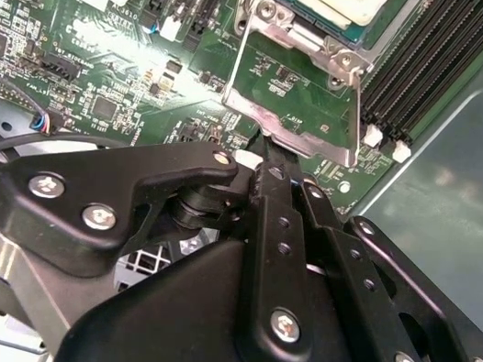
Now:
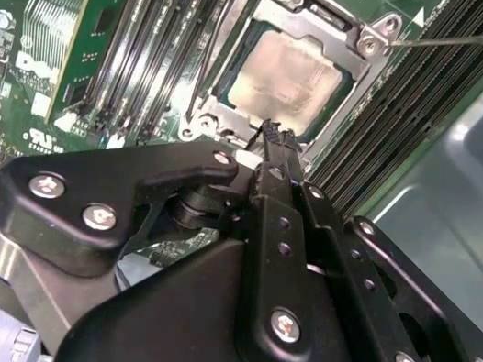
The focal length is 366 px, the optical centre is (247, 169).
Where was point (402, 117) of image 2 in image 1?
[474, 9]
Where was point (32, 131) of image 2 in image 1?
[76, 23]
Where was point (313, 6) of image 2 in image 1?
out of view
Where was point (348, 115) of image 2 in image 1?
[416, 6]
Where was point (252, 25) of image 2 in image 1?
out of view
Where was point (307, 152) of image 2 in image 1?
[368, 52]
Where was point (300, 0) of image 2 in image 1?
out of view
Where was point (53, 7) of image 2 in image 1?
out of view
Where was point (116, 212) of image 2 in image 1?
on the gripper
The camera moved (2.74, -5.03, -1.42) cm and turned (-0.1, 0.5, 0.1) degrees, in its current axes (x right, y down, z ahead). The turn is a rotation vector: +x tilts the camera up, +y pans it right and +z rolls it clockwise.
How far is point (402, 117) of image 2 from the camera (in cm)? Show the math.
In image 1: (474, 9)
Lens distortion: small
Corrected for the turn = (474, 9) rotated by (0.1, -0.5, -0.1) degrees = (469, 9)
Parallax in y = 9 - 117 = -108 px
Pixels from centre = 9 - 169 = -160 px
Depth = (focal length * move down - pixels from centre * move ahead) / parallax = (366 * (-5.03) - (-160) * (-1.42)) / (-108) = (-1840.98 - 227.2) / (-108) = -2068.18 / (-108) = 19.1 cm
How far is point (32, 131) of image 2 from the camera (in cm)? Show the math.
In image 1: (76, 23)
Lens distortion: small
Corrected for the turn = (76, 23) rotated by (0.1, -0.5, -0.1) degrees = (72, 22)
Parallax in y = 22 - 131 = -109 px
Pixels from centre = 22 - 169 = -147 px
Depth = (focal length * move down - pixels from centre * move ahead) / parallax = (366 * (-5.03) - (-147) * (-1.42)) / (-109) = (-1840.98 - 208.74) / (-109) = -2049.72 / (-109) = 18.8 cm
